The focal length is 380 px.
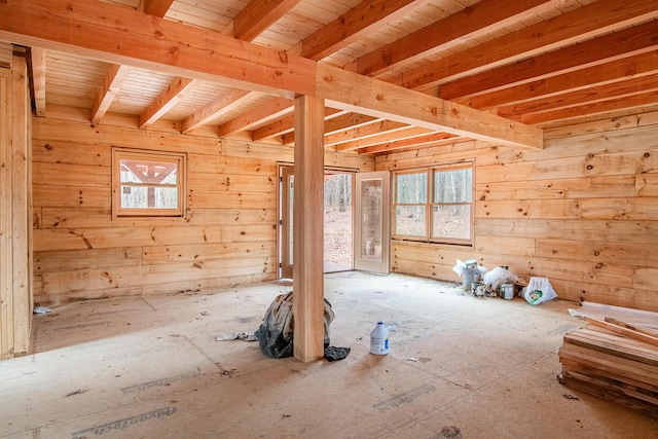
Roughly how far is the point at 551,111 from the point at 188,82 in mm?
4148

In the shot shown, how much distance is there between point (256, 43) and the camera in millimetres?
2871

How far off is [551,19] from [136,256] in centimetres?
528

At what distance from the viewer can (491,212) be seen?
19.0ft

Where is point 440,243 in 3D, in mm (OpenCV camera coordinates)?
(1925, 408, 6508)

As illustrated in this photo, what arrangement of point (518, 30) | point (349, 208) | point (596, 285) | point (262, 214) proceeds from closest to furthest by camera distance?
point (518, 30) → point (596, 285) → point (262, 214) → point (349, 208)

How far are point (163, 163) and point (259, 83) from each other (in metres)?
3.39

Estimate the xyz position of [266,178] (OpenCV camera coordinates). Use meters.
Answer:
(-1.04, -0.69, 6.31)

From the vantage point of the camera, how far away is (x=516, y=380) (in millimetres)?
2652

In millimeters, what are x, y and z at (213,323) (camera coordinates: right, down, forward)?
(-1207, 1083, 3936)

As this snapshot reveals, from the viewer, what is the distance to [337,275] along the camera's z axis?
6926mm

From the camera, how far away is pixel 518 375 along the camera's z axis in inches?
108

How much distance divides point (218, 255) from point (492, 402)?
4483 mm

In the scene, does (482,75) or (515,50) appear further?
(482,75)

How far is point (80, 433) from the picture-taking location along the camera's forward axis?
1991mm

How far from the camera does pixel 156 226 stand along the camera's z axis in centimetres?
535

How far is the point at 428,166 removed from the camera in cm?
669

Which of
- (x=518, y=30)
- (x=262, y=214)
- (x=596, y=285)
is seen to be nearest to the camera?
(x=518, y=30)

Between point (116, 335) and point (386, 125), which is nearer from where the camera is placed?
point (116, 335)

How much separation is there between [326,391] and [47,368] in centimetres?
209

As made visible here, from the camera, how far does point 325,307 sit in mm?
3268

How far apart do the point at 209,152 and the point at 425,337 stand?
412cm

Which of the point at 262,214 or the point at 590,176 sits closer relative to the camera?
the point at 590,176
